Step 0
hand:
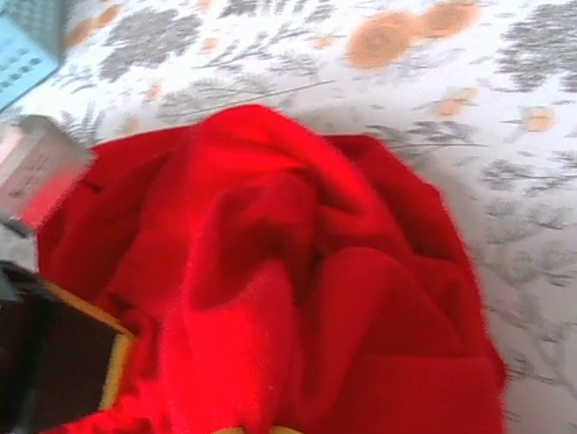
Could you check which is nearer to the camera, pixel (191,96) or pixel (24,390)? Pixel (24,390).
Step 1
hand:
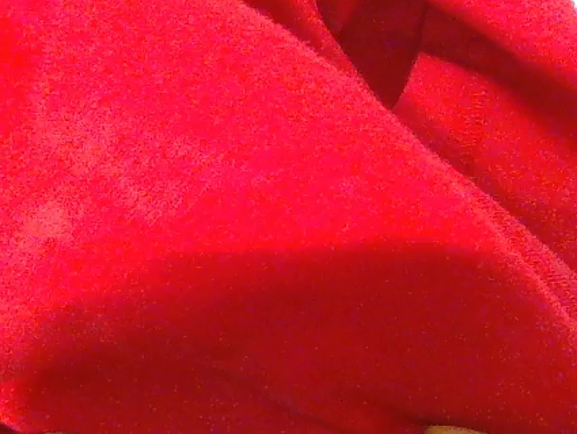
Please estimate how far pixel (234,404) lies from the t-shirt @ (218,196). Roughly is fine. 4 centimetres.
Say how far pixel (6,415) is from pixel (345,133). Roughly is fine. 7 centimetres.
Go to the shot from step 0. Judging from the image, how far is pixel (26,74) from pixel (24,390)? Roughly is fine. 45 centimetres.
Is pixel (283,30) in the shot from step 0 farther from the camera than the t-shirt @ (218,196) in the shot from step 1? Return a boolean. True
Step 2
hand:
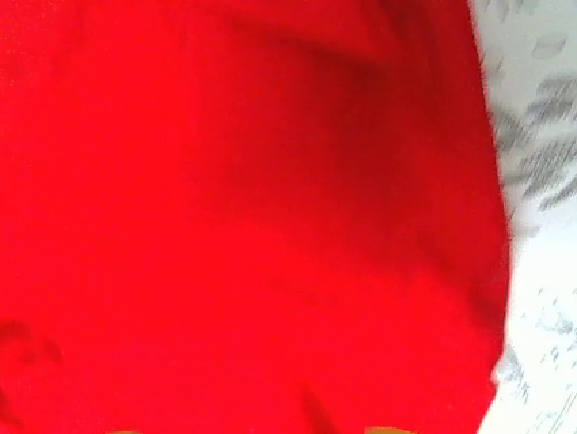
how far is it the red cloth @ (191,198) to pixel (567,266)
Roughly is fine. 13 centimetres.
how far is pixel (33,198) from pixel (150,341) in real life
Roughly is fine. 8 centimetres.
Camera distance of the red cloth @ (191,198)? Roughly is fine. 19 centimetres.
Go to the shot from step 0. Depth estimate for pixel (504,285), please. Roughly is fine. 25 centimetres.
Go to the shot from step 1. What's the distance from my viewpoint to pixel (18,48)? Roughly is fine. 8 centimetres.
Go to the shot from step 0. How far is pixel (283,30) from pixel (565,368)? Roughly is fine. 30 centimetres.
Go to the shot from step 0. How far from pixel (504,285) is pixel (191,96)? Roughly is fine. 28 centimetres.
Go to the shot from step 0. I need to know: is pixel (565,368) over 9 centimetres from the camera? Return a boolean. True
